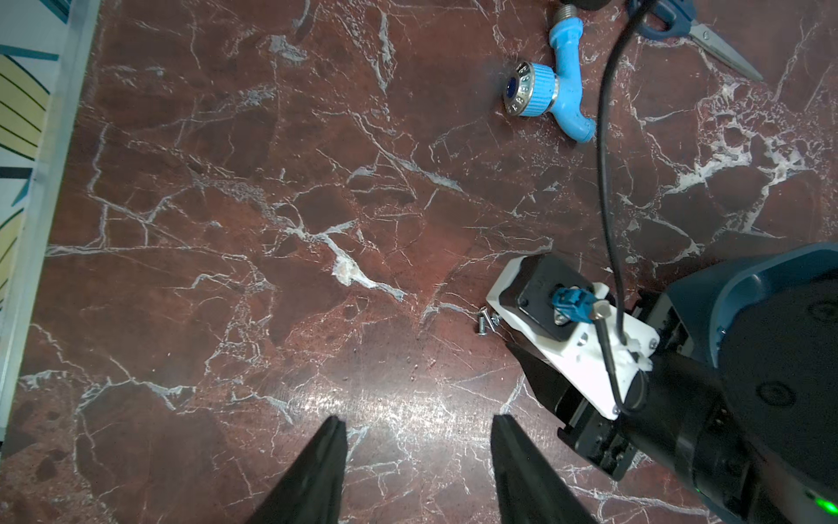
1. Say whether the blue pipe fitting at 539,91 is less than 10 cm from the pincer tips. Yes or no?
no
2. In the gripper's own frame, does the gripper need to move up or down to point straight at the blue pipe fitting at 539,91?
up
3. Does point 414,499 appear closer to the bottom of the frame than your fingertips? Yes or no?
yes
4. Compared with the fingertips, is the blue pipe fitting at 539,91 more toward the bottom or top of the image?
top
